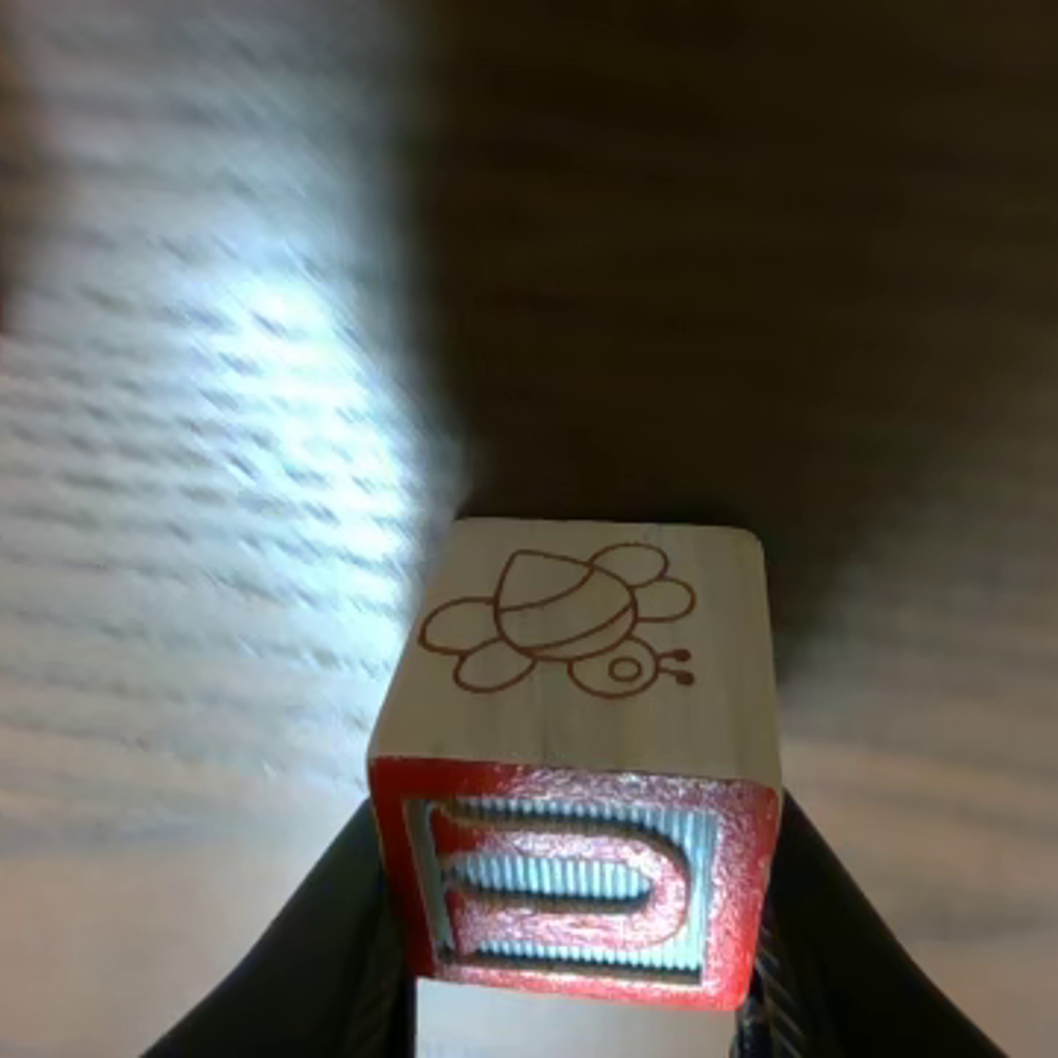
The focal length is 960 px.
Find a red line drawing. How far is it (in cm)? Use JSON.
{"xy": [571, 603], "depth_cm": 8.1}
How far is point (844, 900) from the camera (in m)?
0.071
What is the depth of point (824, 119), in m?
0.068
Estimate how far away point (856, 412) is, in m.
0.082
